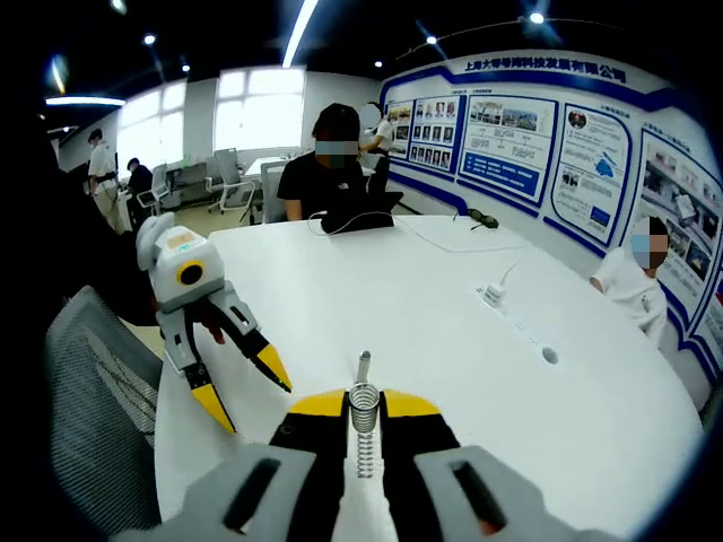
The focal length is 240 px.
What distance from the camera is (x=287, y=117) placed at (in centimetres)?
352.2

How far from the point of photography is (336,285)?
442 millimetres

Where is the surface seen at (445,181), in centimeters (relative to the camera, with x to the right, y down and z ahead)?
(105.3, -128.7, 281.9)

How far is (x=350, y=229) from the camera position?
68.3 centimetres

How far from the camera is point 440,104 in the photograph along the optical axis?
2474 millimetres

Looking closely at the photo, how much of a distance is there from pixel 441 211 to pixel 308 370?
3.16 m

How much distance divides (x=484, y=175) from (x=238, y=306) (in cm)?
271.6

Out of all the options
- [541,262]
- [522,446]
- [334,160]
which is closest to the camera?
[522,446]

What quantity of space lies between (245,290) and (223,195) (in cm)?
189.9

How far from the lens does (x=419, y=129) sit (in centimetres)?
301.2

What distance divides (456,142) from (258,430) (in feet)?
10.35

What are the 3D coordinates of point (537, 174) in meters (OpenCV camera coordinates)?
(1.558, -0.950, 1.590)

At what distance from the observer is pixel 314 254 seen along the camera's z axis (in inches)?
21.23

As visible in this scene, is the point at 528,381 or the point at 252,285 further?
the point at 252,285

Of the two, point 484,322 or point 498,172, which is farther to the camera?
point 498,172

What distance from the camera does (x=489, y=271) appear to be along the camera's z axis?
55.7cm

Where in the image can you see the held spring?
[363, 434]

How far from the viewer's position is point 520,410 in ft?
0.76
